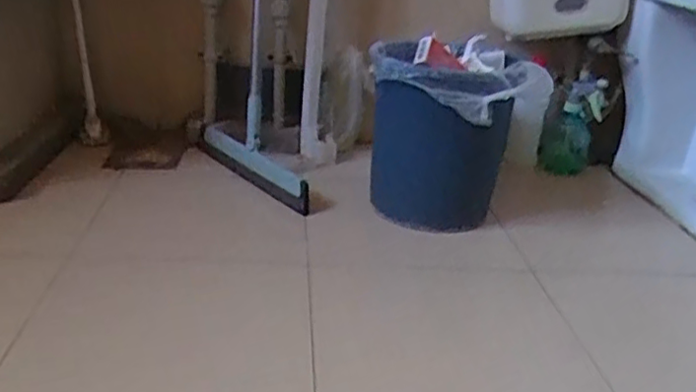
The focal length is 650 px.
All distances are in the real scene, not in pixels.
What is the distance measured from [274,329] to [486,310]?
0.826 feet

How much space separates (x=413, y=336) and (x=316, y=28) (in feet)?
1.637

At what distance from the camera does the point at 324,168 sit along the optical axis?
1.158m

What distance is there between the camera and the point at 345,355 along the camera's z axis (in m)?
0.692

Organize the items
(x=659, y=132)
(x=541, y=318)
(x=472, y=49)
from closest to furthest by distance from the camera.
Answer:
(x=541, y=318) < (x=472, y=49) < (x=659, y=132)

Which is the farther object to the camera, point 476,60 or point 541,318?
point 476,60

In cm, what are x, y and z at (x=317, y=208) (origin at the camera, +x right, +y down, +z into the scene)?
(-4.6, 1.9, 98.6)

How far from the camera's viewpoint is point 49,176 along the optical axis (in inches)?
43.24

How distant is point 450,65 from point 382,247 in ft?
0.875

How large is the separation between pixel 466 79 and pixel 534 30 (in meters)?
0.255

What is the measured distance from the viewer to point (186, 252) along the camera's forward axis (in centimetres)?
82.7

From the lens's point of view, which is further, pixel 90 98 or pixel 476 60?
pixel 90 98

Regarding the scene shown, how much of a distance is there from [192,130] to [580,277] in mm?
859

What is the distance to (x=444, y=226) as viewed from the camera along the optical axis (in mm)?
963

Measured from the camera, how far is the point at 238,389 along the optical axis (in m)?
0.609

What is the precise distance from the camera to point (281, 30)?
45.40 inches

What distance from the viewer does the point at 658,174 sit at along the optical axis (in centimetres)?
112.8

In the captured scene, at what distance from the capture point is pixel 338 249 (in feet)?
2.959

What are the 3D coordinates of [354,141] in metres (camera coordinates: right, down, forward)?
(0.012, -0.103, 1.219)

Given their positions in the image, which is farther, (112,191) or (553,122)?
(553,122)

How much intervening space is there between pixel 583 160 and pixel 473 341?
0.590 m

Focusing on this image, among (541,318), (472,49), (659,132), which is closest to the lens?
(541,318)

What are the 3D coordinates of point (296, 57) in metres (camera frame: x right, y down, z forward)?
(-0.100, -0.267, 1.256)
